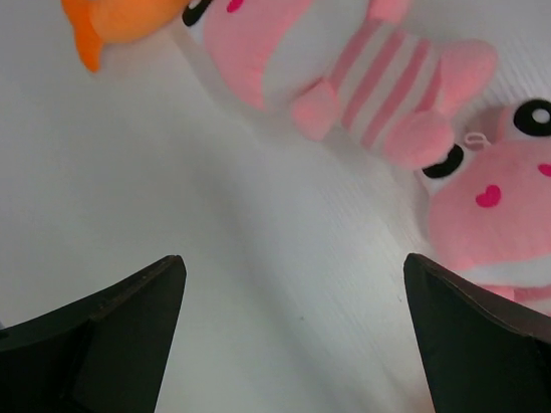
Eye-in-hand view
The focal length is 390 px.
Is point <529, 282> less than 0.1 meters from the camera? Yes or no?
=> No
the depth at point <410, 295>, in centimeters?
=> 13.9
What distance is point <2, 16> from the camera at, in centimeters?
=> 34.3
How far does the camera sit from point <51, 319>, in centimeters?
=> 8.8
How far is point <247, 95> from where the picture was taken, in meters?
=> 0.252
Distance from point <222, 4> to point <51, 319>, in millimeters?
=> 214
